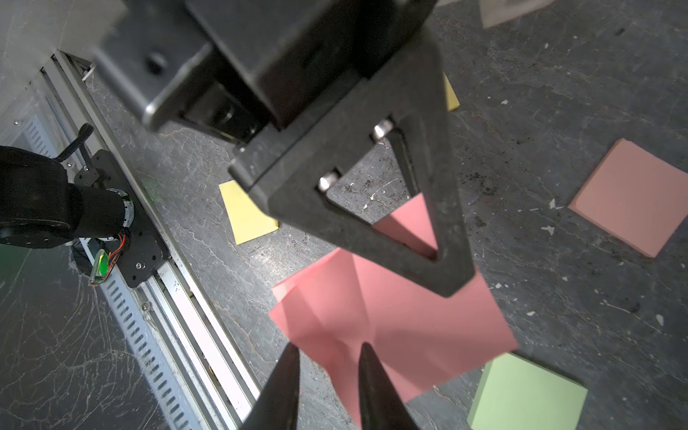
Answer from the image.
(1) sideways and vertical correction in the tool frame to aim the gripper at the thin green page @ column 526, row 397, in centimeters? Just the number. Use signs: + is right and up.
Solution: 18.5, -15.9
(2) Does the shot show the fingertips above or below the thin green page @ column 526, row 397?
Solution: above
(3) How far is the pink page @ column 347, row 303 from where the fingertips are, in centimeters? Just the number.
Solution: 1.8
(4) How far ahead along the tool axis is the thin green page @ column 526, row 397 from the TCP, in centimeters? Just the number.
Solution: 7.2
